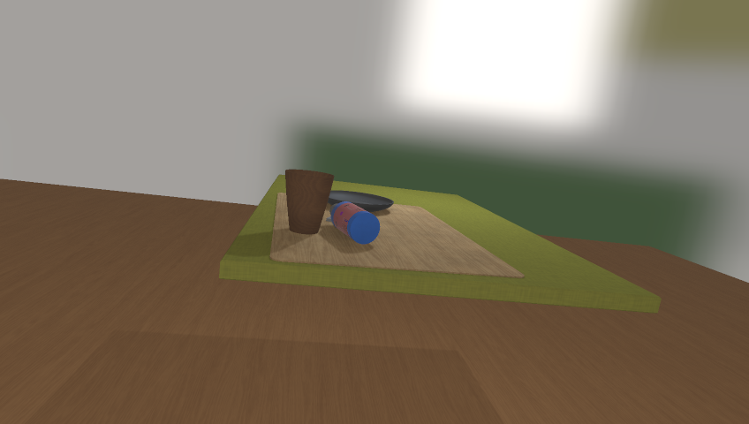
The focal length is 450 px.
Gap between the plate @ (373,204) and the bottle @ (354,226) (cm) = 13.4
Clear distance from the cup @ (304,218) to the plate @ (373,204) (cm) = 20.3
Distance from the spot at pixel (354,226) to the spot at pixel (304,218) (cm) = 9.1
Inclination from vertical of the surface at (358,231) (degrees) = 0
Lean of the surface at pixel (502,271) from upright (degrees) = 89
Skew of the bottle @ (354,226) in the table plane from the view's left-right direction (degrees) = 65
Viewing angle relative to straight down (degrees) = 80
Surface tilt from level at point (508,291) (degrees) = 90
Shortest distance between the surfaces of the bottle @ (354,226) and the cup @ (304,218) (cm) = 2.2
